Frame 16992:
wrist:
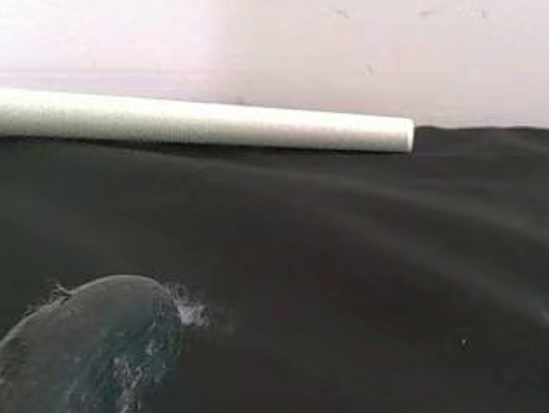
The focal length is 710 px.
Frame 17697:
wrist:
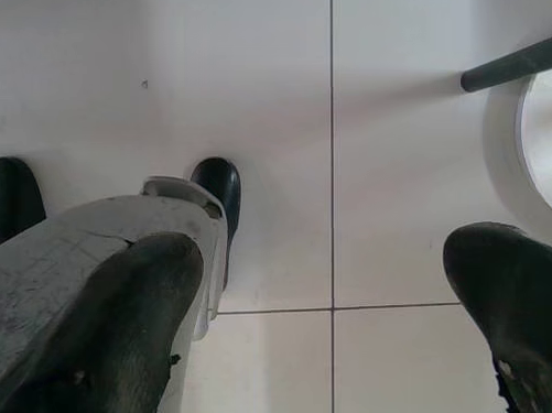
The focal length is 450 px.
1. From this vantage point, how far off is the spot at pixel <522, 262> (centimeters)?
7.9 cm
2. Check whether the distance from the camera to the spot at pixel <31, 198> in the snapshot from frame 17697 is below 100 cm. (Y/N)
Y
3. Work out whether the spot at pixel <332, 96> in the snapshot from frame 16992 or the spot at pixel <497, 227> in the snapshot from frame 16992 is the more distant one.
The spot at pixel <332, 96> in the snapshot from frame 16992
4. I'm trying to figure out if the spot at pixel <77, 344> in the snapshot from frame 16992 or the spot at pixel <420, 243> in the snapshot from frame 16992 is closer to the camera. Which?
The spot at pixel <77, 344> in the snapshot from frame 16992
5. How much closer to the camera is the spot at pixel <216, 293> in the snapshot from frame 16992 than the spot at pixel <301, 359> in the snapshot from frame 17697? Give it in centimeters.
30.0 cm
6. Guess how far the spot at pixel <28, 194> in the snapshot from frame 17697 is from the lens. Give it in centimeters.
58.9 cm
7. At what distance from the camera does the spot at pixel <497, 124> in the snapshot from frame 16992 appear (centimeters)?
60.1 cm
